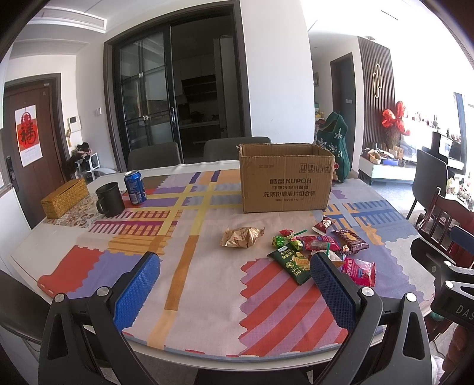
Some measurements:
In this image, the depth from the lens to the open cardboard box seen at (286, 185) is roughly 42.2 cm.
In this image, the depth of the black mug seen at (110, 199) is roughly 48.6 cm.
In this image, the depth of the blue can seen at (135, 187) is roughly 53.5 cm.
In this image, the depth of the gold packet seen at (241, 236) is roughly 34.4 cm.
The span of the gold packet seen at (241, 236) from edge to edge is 4.0 cm.
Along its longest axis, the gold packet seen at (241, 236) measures 7.5 cm.
